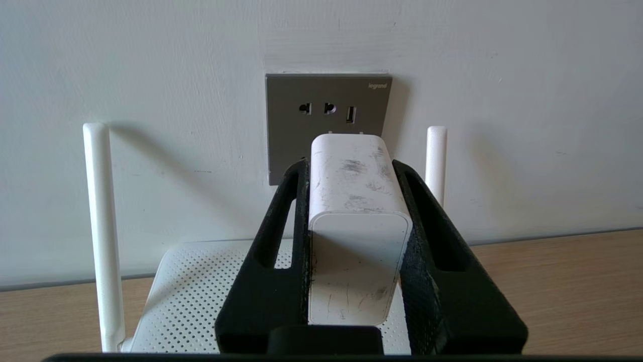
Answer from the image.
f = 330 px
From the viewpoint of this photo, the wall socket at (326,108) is 0.23 meters away.
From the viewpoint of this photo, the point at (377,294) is 0.11 meters away.
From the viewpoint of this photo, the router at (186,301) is 0.26 meters away.
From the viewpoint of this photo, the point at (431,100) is 0.24 meters away.
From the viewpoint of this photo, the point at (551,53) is 0.24 meters away.
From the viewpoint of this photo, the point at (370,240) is 0.10 meters away.
